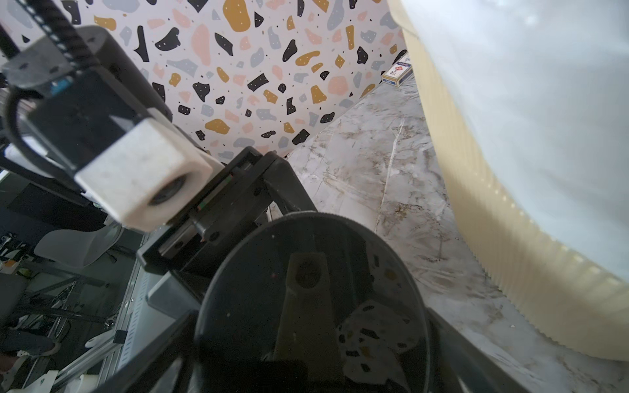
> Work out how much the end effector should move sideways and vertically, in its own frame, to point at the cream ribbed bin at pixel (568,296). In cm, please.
right by 15.4 cm; down by 2.2 cm
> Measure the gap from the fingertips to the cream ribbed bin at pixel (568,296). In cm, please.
15.9 cm
